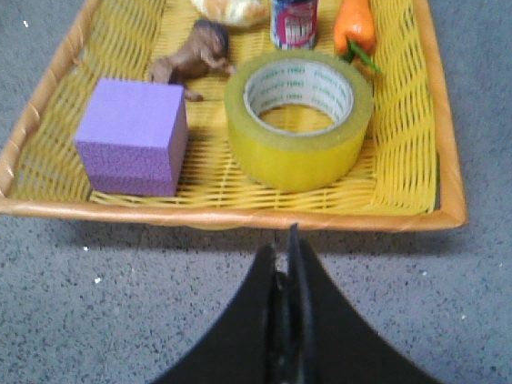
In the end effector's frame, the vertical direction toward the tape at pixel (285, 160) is down.
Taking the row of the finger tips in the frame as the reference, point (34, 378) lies below it.
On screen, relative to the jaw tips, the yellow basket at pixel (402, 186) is higher.
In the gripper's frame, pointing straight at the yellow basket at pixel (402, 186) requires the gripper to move down.
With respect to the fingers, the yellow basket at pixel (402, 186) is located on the right.
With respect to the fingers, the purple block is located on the left.
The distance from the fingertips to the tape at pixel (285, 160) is 0.196 m.
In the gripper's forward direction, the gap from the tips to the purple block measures 0.178 m.
